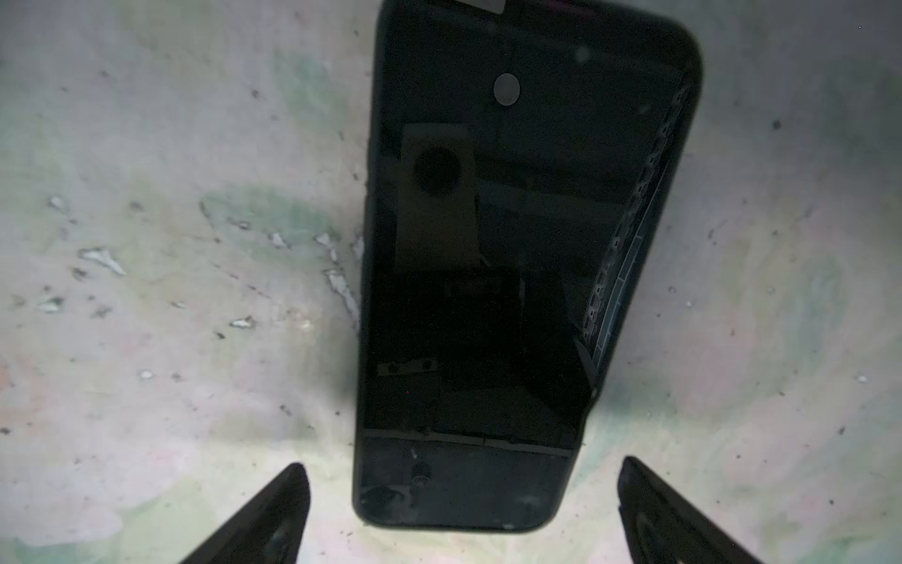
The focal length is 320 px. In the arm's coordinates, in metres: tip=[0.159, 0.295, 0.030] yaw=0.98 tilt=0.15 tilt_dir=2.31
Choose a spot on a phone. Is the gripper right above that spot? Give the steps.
Phone: pixel (533, 100)
Where the gripper would land: (453, 428)
Gap right in the image ≈ 0.021 m
Gap up in the image ≈ 0.096 m
Image right, in the arm's axes = (cos(yaw), sin(yaw)) = (cos(0.98), sin(0.98)) = (0.557, 0.830)
Image up, in the arm's axes = (-sin(yaw), cos(yaw)) = (-0.830, 0.557)
Move = gap right * image right + gap up * image up = 0.021 * (0.557, 0.830) + 0.096 * (-0.830, 0.557) = (-0.068, 0.071) m
Goal = tip + move = (0.159, 0.295) + (-0.068, 0.071) = (0.091, 0.366) m
Length of the move = sqrt((-0.068)^2 + 0.071^2) = 0.098 m
Lined up (within 0.02 m)? 0.098 >= 0.02, so no
